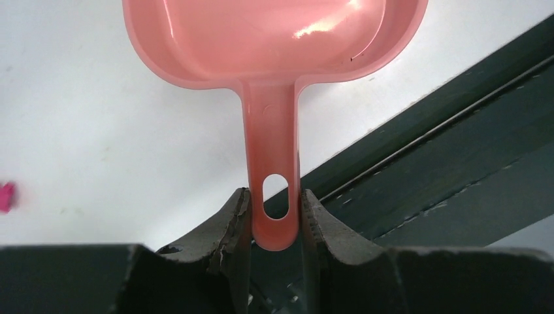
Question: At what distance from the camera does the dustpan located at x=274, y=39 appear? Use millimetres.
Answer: 146 millimeters

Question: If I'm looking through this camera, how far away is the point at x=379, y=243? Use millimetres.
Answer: 299 millimeters

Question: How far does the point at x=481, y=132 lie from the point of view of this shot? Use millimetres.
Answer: 265 millimeters

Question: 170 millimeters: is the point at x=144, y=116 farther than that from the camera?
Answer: Yes

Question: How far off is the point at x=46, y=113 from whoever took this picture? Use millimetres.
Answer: 300 millimeters

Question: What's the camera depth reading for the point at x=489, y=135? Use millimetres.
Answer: 265 millimeters

